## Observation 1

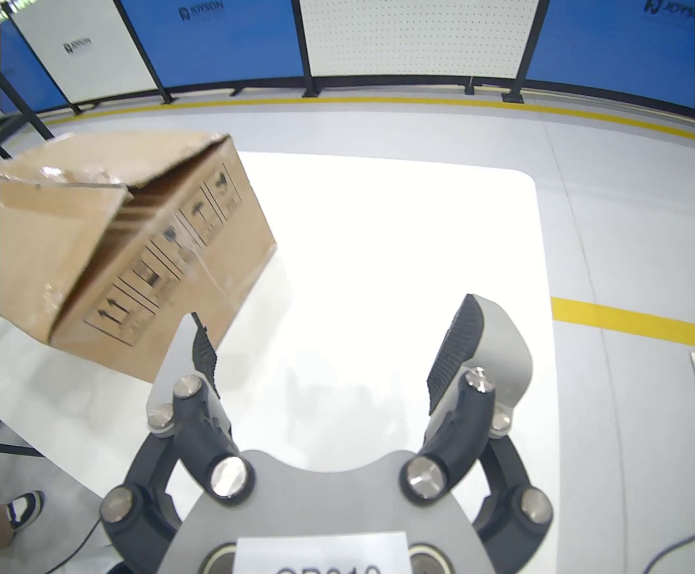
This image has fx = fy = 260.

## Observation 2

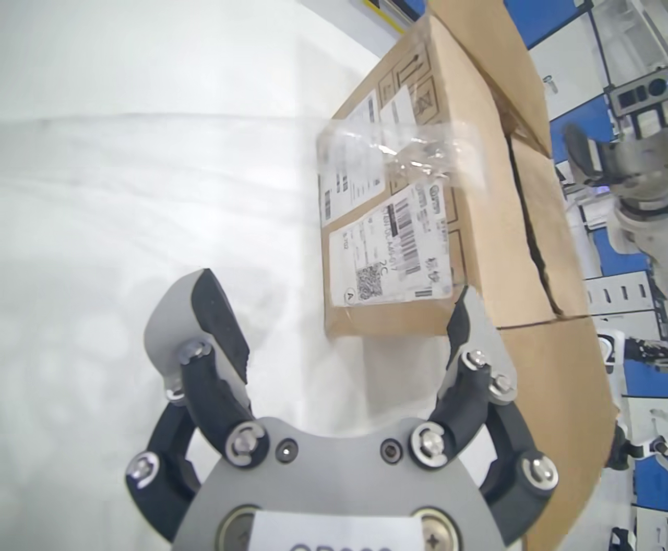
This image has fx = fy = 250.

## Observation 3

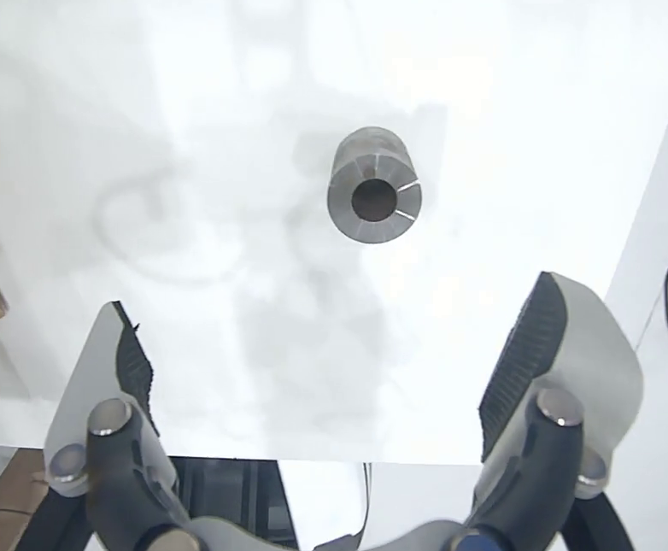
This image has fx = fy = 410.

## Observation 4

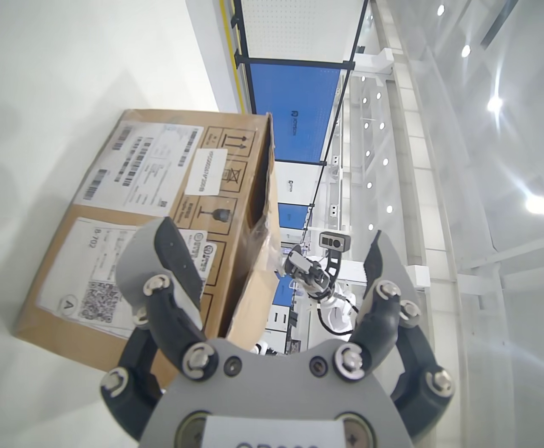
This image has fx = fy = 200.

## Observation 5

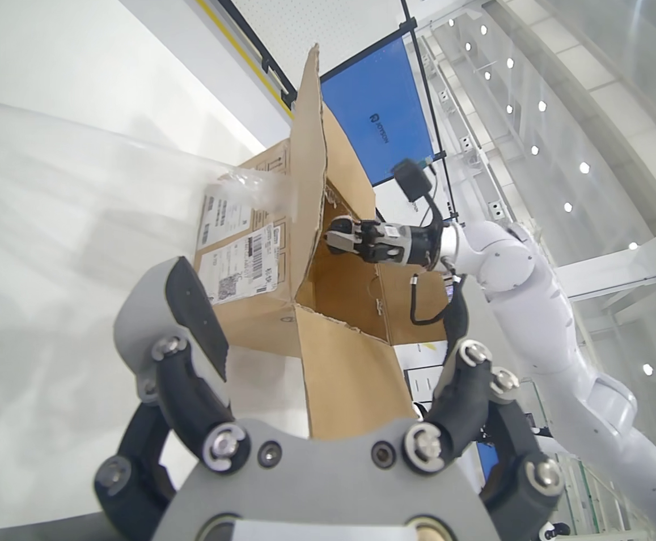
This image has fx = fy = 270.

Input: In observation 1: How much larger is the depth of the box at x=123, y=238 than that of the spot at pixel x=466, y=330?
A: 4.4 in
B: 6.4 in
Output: A
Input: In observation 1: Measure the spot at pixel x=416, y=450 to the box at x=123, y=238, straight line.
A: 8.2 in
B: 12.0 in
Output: B
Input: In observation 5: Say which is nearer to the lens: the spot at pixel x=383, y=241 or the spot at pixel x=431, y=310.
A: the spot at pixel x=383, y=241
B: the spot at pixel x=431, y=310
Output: A
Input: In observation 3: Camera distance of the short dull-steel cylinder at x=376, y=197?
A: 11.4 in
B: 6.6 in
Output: B
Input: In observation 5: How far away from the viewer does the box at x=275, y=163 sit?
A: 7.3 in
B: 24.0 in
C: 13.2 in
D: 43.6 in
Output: C
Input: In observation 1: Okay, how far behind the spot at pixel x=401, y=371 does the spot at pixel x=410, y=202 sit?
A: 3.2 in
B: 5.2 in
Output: B
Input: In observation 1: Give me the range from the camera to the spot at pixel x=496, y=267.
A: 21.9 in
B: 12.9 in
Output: B
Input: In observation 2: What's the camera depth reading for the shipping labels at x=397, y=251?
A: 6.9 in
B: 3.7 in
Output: A
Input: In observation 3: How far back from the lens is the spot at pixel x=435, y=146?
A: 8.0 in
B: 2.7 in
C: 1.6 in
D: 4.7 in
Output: A
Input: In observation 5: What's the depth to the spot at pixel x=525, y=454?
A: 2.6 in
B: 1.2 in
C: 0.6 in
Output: A
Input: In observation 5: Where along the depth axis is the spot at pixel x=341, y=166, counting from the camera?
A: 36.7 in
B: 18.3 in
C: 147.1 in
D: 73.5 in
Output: B
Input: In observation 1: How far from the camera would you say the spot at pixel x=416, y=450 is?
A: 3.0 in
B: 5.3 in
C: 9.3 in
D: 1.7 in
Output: C
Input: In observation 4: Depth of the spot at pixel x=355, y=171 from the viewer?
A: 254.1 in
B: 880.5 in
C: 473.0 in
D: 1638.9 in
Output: A
